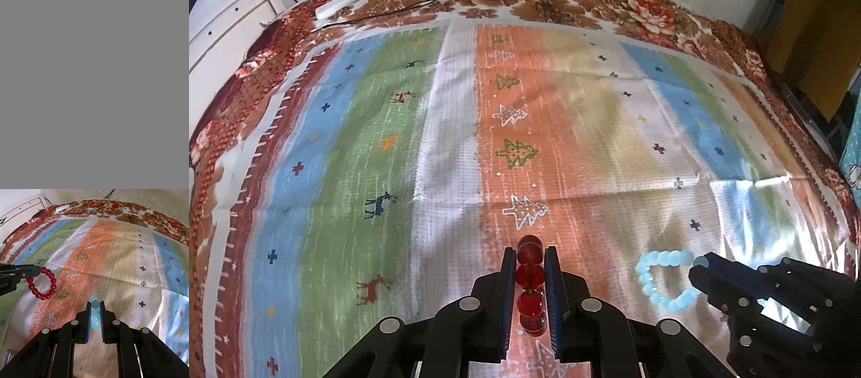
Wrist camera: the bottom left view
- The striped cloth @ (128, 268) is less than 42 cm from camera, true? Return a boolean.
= true
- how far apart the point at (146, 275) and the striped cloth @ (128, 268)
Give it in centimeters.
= 5.8
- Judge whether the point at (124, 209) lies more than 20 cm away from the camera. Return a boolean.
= true
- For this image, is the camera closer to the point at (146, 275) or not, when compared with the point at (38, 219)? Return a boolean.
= true
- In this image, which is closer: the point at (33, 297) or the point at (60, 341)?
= point at (60, 341)
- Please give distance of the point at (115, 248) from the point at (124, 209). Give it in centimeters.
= 56.1
